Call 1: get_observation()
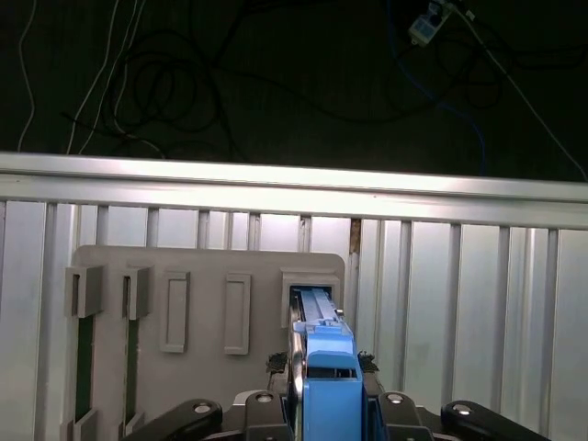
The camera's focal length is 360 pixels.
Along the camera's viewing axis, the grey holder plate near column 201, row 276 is twenty-seven centimetres out.
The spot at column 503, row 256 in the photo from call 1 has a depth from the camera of twenty-nine centimetres.
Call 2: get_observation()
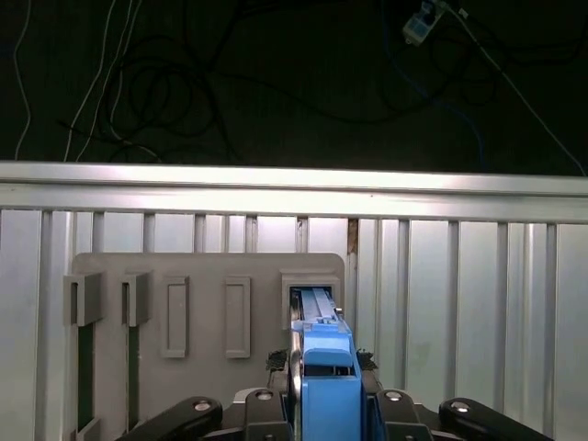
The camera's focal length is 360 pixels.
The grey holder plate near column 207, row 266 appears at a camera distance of twenty-seven centimetres.
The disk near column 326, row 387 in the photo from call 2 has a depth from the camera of twelve centimetres.
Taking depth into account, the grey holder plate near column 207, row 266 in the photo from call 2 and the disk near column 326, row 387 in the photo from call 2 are seventeen centimetres apart.
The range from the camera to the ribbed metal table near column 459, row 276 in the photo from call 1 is twenty-nine centimetres.
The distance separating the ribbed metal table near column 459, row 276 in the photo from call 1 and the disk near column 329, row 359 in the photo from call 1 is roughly twenty centimetres.
